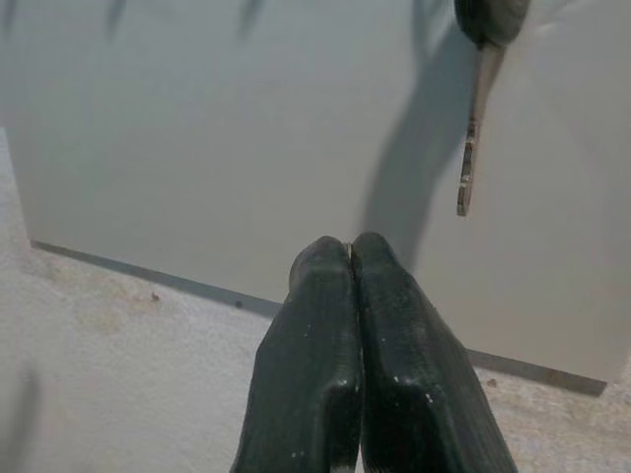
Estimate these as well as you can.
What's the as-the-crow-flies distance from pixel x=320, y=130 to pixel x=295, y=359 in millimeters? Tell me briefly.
Around 95 mm.
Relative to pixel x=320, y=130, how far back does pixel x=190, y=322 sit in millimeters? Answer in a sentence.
That's about 62 mm.
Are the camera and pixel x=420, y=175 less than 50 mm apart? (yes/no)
No.
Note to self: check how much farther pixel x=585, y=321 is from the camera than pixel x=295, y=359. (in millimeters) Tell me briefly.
65 mm behind.
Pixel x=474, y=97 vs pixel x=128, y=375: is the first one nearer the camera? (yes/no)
Yes.
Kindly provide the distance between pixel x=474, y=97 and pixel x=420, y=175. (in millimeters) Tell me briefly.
About 28 mm.
